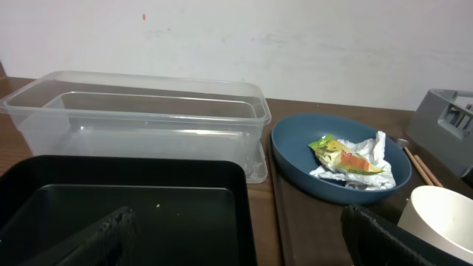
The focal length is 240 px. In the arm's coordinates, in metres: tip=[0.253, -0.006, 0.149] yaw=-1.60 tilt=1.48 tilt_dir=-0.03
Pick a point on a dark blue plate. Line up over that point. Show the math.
Dark blue plate: pixel (301, 128)
Where the gripper would land: below the image
Offset right in the image ≈ 0.128 m
Offset up in the image ≈ 0.314 m
Image right, in the arm's axes = (cos(yaw), sin(yaw)) = (cos(-1.60), sin(-1.60)) = (-0.029, -1.000)
Image up, in the arm's axes = (-sin(yaw), cos(yaw)) = (1.000, -0.029)
Move = offset right × image right + offset up × image up = 0.128 × (-0.029, -1.000) + 0.314 × (1.000, -0.029) = (0.310, -0.137) m
New position = tip + move = (0.253, -0.006) + (0.310, -0.137) = (0.563, -0.143) m
Length of the move = √(0.310² + (-0.137)²) = 0.339 m
Lined up before the move (within 0.02 m)? 0.339 ≥ 0.02, so no
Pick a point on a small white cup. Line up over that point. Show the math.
Small white cup: pixel (436, 219)
Where the gripper would land: below the image
Offset right in the image ≈ 0.213 m
Offset up in the image ≈ 0.097 m
Image right, in the arm's axes = (cos(yaw), sin(yaw)) = (cos(-1.60), sin(-1.60)) = (-0.029, -1.000)
Image up, in the arm's axes = (-sin(yaw), cos(yaw)) = (1.000, -0.029)
Move = offset right × image right + offset up × image up = 0.213 × (-0.029, -1.000) + 0.097 × (1.000, -0.029) = (0.091, -0.216) m
New position = tip + move = (0.253, -0.006) + (0.091, -0.216) = (0.344, -0.222) m
Length of the move = √(0.091² + (-0.216)²) = 0.234 m
Lined up before the move (within 0.02 m)? 0.234 ≥ 0.02, so no
